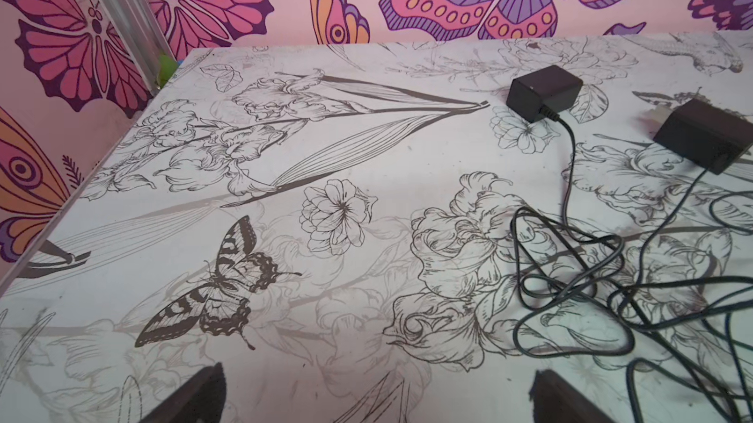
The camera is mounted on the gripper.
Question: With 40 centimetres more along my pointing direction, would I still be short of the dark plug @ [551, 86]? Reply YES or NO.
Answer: NO.

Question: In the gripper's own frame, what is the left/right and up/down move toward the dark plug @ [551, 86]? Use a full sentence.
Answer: To center the dark plug @ [551, 86] on the tool axis, the gripper moves 15.3 centimetres to the right and 5.4 centimetres up.

